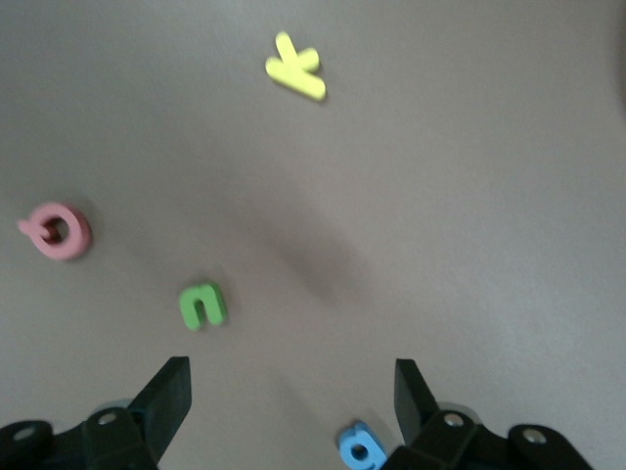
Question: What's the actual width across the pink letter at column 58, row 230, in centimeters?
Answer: 3.6 cm, roughly.

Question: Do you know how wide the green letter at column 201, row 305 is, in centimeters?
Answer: 2.5 cm

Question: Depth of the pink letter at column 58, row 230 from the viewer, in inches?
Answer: Depth: 8.9 in.

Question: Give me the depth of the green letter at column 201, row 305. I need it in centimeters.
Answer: I'd estimate 22.5 cm.

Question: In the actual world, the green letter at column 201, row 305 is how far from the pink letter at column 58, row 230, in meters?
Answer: Roughly 0.098 m.

